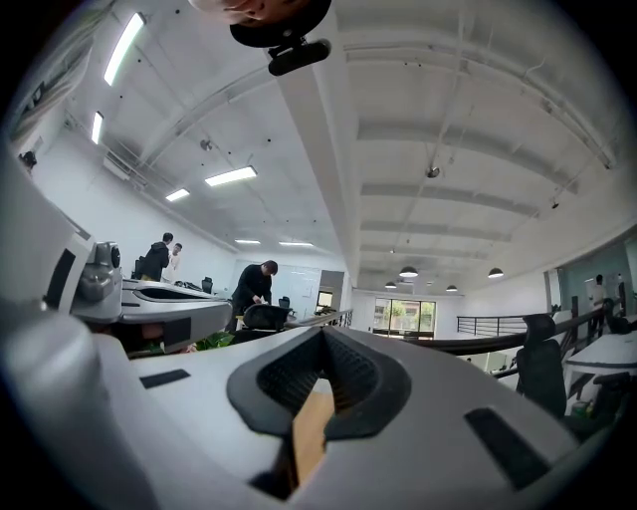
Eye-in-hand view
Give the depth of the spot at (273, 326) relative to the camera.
0.88 m.

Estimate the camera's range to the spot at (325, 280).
6.11 m.

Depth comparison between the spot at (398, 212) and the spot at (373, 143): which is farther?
The spot at (398, 212).

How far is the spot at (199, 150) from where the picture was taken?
2.52 m.

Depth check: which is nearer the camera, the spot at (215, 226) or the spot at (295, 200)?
The spot at (295, 200).

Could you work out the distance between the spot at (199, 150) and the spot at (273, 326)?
4.14 m.

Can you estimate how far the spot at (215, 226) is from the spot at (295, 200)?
4.01 m.

